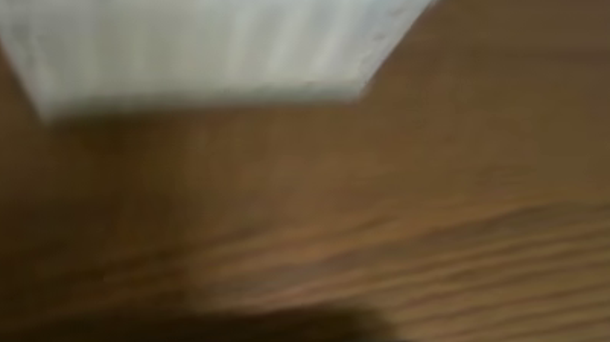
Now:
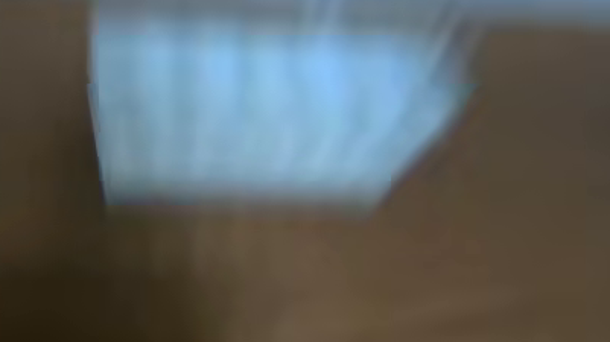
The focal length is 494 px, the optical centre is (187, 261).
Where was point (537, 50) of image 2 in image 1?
out of view
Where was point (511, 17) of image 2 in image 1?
out of view
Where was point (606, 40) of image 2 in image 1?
out of view
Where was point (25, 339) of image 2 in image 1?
out of view
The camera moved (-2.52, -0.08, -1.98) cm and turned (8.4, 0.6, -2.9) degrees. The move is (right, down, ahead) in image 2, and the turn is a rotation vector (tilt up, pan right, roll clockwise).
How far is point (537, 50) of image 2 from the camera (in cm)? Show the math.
In image 1: out of view, so can't triangulate
Estimated depth ~ 32.5 cm
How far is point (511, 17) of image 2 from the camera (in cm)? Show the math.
In image 1: out of view, so can't triangulate
Estimated depth ~ 33.1 cm
